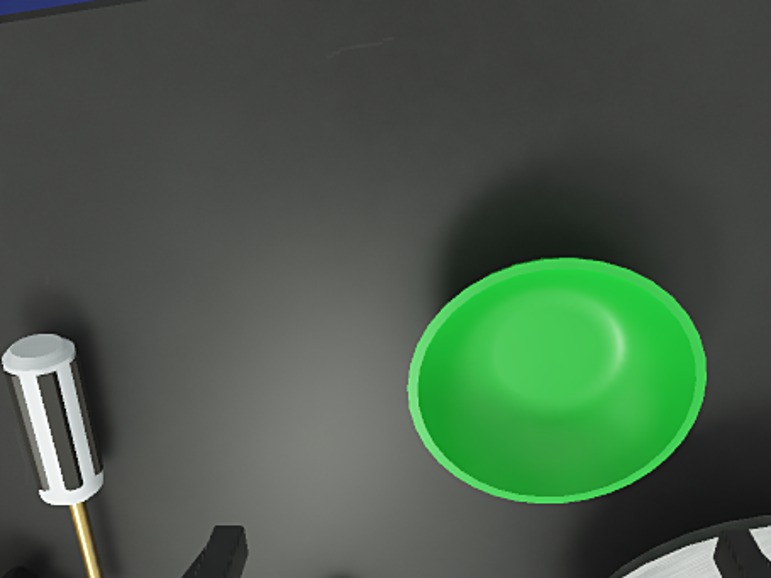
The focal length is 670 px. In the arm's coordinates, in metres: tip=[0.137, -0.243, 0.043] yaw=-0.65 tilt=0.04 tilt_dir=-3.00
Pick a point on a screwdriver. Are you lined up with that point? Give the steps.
Screwdriver: at (60, 436)
Spot straight below the gripper: (473, 324)
Gap right in the image ≈ -0.139 m
Gap up in the image ≈ -0.038 m
Image right, in the arm's axes = (cos(yaw), sin(yaw)) = (cos(-0.65), sin(-0.65)) = (0.796, -0.605)
Image up, in the arm's axes = (-sin(yaw), cos(yaw)) = (0.605, 0.796)
Move = gap right × image right + gap up × image up = -0.139 × (0.796, -0.605) + (-0.038) × (0.605, 0.796) = (-0.134, 0.054) m
Goal = tip + move = (0.137, -0.243) + (-0.134, 0.054) = (0.003, -0.189) m
Length of the move = √((-0.134)² + 0.054²) = 0.144 m
Lined up (within 0.02 m)? 0.144 ≥ 0.02, so no
